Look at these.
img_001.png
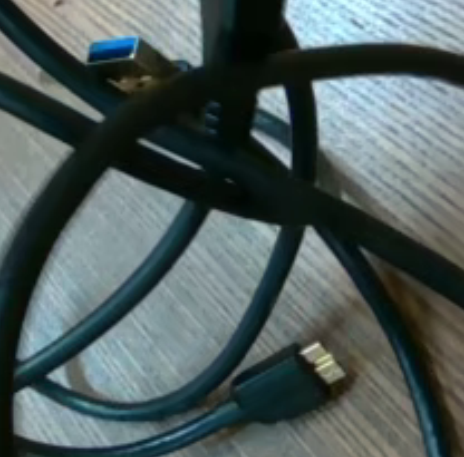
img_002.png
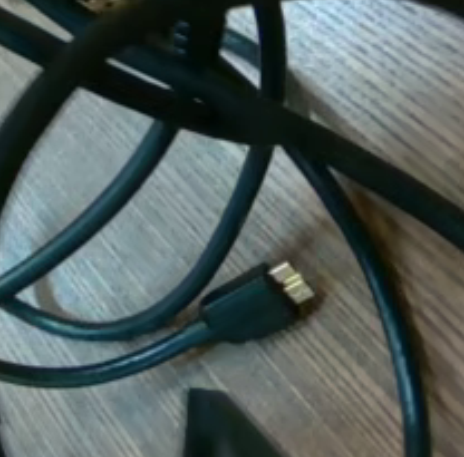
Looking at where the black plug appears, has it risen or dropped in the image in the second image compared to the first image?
Risen
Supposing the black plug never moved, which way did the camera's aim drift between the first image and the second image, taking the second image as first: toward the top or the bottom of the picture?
The top
